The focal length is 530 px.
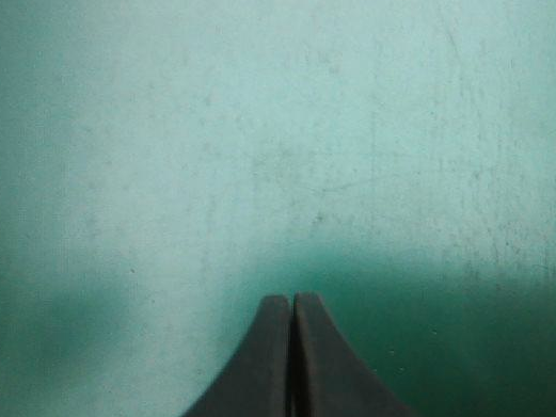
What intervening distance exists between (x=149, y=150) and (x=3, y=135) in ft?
0.174

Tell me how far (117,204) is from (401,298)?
0.150 metres

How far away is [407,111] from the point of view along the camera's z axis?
28.8 centimetres

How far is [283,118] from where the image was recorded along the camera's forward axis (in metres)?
0.252

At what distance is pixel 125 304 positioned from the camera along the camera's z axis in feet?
0.693

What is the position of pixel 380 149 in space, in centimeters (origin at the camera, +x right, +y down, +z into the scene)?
(5.4, -3.1, 27.7)

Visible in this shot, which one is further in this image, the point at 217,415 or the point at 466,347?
the point at 466,347

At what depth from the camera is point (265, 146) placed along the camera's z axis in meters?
0.246

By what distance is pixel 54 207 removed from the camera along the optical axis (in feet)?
0.666

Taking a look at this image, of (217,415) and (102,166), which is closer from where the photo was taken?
(217,415)

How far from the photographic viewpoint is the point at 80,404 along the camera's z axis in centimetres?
20.1

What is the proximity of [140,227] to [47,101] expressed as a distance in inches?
2.36

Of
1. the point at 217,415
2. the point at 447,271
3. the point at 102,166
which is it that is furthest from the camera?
the point at 447,271

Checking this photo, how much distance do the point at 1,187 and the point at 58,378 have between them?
7.3 centimetres

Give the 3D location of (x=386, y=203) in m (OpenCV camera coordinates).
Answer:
(0.057, -0.003, 0.275)

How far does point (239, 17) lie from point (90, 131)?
89 mm

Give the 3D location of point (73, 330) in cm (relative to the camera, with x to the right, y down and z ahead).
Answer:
(-7.7, 4.6, 20.2)

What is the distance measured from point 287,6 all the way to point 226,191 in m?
0.099

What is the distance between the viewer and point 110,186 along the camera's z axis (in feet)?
0.699

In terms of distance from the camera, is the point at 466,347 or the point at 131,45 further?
the point at 466,347

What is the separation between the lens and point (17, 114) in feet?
0.656

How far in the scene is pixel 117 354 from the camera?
0.209 m

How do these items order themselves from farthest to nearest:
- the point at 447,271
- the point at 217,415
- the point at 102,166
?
the point at 447,271
the point at 102,166
the point at 217,415
